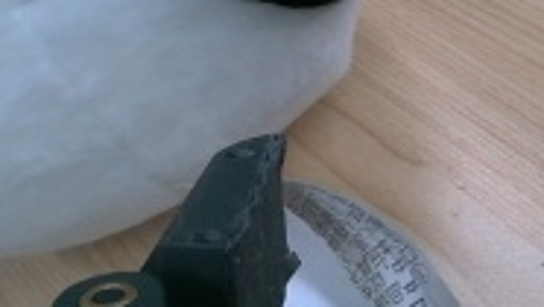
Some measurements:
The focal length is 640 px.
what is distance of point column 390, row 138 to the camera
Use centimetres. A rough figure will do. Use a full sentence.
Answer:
The distance from the camera to point column 390, row 138 is 18 centimetres.
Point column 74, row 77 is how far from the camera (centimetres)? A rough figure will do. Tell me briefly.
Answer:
Point column 74, row 77 is at a depth of 12 centimetres.
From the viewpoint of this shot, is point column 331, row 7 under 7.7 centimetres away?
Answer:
nope
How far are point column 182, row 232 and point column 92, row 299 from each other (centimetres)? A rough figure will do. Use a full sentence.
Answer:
The segment joining point column 182, row 232 and point column 92, row 299 has a length of 1 centimetre.
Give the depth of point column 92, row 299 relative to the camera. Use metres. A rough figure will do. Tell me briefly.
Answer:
Point column 92, row 299 is at a depth of 0.07 metres.
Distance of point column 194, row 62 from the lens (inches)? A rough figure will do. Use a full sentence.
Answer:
Measured from the camera, point column 194, row 62 is 5 inches away.
